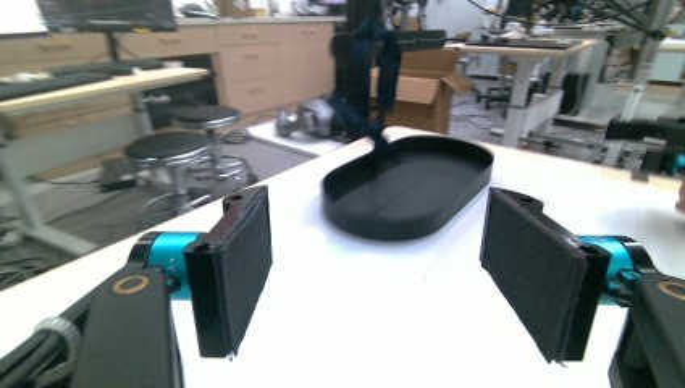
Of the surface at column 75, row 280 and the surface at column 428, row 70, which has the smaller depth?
the surface at column 75, row 280
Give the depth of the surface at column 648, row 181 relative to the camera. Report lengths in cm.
49 centimetres
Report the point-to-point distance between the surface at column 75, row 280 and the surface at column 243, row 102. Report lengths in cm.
283 centimetres
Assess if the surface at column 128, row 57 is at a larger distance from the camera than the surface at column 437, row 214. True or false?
true
